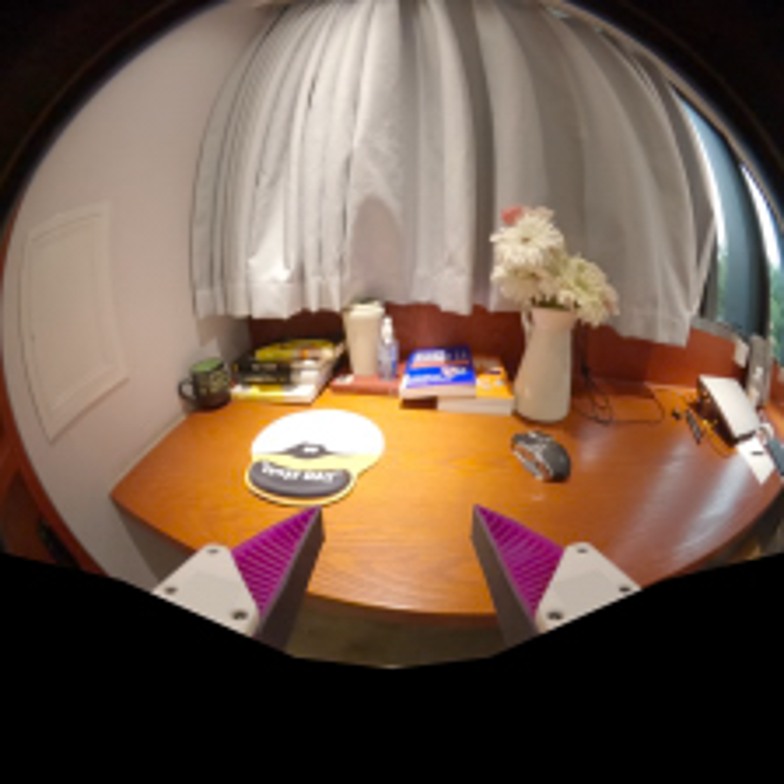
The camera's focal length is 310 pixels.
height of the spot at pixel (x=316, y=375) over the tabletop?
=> 5.2 centimetres
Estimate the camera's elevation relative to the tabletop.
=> 30.9 centimetres
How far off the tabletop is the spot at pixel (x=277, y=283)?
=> 25.9 centimetres
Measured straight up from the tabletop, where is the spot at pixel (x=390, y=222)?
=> 36.4 centimetres
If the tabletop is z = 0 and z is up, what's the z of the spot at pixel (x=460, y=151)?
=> 50.8 centimetres
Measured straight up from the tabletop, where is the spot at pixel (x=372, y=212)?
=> 38.3 centimetres
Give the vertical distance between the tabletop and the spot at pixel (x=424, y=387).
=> 5.2 centimetres
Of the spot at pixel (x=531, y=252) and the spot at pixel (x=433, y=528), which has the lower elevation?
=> the spot at pixel (x=433, y=528)
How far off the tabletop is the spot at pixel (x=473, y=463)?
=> 0.0 centimetres
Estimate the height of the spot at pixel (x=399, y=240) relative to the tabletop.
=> 32.5 centimetres
